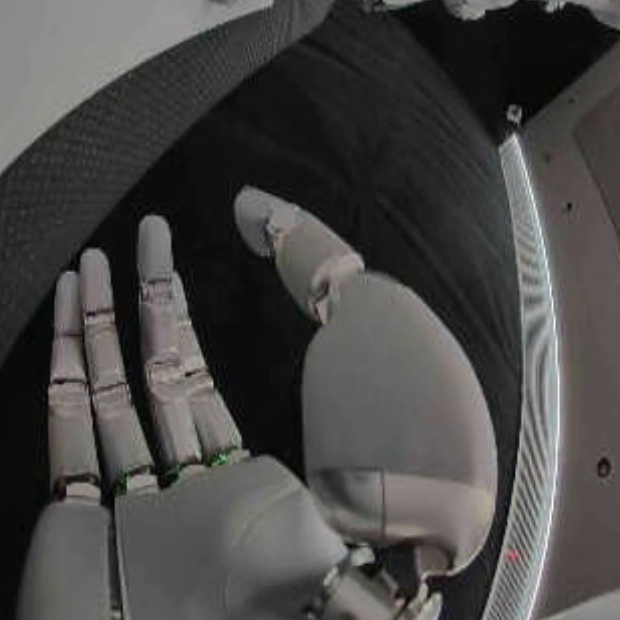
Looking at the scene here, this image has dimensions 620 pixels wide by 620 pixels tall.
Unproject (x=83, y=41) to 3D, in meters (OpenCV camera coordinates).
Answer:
(-0.116, -0.121, 0.084)

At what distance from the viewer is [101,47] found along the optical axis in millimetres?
98

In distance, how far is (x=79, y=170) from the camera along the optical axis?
0.471 feet

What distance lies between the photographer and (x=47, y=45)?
6.4 centimetres

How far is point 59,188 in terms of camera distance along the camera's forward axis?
0.13 metres

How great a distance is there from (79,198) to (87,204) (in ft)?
0.04

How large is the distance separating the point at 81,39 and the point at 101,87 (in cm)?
4.0

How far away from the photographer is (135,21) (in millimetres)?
109

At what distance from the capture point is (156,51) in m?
0.14

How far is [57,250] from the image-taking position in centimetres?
15.8

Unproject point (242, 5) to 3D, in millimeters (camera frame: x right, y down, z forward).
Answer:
(-55, -254, 207)

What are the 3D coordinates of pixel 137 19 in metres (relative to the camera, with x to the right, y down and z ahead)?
(-0.100, -0.151, 0.109)

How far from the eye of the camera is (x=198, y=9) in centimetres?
15.4

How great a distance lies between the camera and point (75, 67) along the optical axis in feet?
0.29
